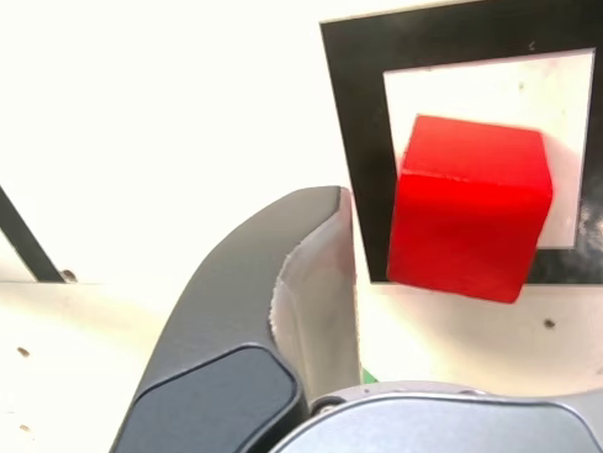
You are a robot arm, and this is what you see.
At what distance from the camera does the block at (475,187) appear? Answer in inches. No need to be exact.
5

